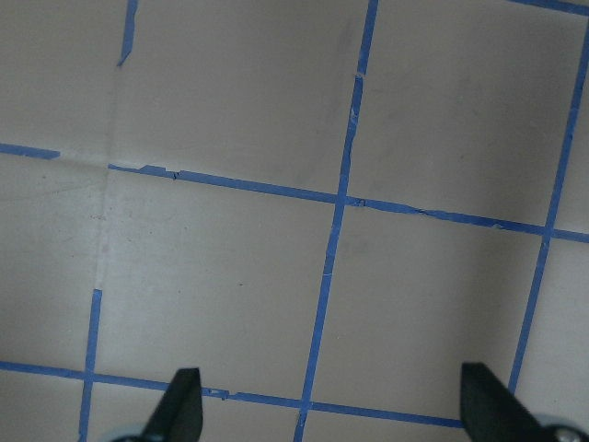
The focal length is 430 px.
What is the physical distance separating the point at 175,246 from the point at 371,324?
23.6 cm

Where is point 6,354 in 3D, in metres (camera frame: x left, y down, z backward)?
(0.323, 0.148, -0.475)

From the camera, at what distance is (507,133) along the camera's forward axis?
0.466 meters

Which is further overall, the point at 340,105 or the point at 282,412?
the point at 282,412

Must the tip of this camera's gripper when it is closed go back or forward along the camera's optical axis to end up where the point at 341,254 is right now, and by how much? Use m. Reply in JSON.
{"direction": "forward", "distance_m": 0.315}

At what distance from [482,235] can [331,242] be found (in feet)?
0.556

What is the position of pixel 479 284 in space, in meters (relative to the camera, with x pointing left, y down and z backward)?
(-0.207, 0.072, -0.486)

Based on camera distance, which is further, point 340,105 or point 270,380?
point 270,380

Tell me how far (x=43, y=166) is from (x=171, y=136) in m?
0.139

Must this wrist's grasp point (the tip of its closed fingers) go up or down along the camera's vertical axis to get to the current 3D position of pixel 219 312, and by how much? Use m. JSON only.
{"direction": "down", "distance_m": 0.045}

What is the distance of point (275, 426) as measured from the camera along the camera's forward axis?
0.497 meters

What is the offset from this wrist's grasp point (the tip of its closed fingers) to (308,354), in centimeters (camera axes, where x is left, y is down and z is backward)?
(-0.2, 9.5, -32.8)

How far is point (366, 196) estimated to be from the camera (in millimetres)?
469

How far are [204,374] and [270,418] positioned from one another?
0.092m

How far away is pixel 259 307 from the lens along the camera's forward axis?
1.571ft

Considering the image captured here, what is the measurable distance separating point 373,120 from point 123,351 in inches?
14.78

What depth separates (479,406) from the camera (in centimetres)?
13.0

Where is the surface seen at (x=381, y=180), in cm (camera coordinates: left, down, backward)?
(-9.3, -4.4, -46.7)

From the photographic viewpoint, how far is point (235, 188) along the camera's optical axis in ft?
1.516

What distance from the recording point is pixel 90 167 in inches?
17.86

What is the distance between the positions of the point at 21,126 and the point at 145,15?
6.86 inches

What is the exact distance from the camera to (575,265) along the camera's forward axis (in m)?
0.487

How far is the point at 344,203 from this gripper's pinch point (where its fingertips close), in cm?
32.1

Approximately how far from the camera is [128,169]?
0.455 m
